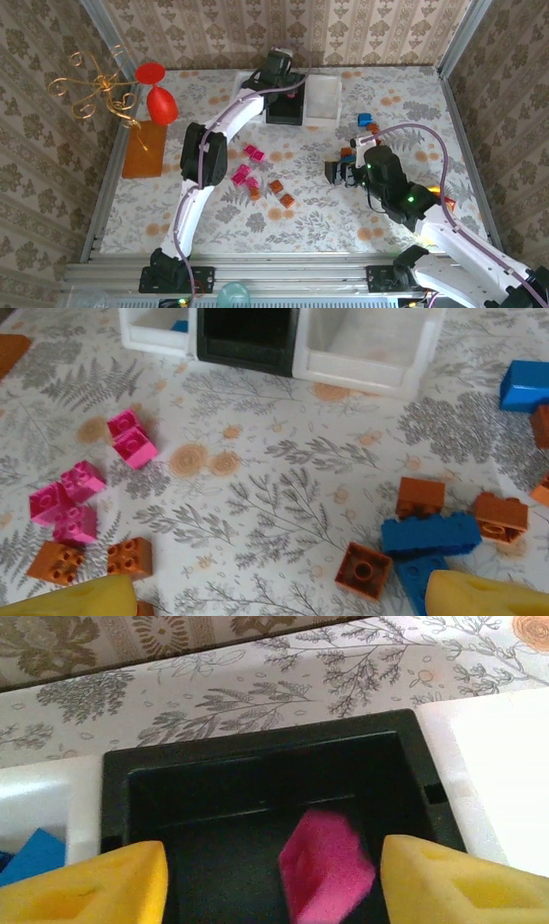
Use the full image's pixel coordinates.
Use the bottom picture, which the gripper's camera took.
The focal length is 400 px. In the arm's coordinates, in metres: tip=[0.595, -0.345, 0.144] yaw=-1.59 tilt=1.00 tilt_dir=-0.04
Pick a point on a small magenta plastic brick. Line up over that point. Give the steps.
Small magenta plastic brick: pixel (324, 867)
Spot straight below the gripper: (267, 906)
Offset right in the image ≈ 0.023 m
Offset up in the image ≈ 0.010 m
Image right, in the arm's axes = (cos(yaw), sin(yaw)) = (cos(-1.59), sin(-1.59)) = (-0.019, -1.000)
Image up, in the arm's axes = (-sin(yaw), cos(yaw)) = (1.000, -0.019)
Move = offset right × image right + offset up × image up = 0.023 × (-0.019, -1.000) + 0.010 × (1.000, -0.019) = (0.010, -0.023) m
Goal = tip + move = (0.595, -0.345) + (0.010, -0.023) = (0.605, -0.368) m
Length of the move = √(0.010² + (-0.023)²) = 0.025 m
Lined up before moving (within 0.02 m)? 0.025 ≥ 0.02, so no
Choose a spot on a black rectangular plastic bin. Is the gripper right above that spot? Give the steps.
Black rectangular plastic bin: pixel (253, 742)
Spot straight below the gripper: (267, 906)
Offset right in the image ≈ -0.006 m
Offset up in the image ≈ 0.049 m
Image right, in the arm's axes = (cos(yaw), sin(yaw)) = (cos(-1.59), sin(-1.59)) = (-0.019, -1.000)
Image up, in the arm's axes = (-sin(yaw), cos(yaw)) = (1.000, -0.019)
Move = offset right × image right + offset up × image up = -0.006 × (-0.019, -1.000) + 0.049 × (1.000, -0.019) = (0.049, 0.005) m
Goal = tip + move = (0.595, -0.345) + (0.049, 0.005) = (0.644, -0.340) m
Length of the move = √(0.049² + 0.005²) = 0.049 m
Lined up (within 0.02 m)? 0.049 ≥ 0.02, so no
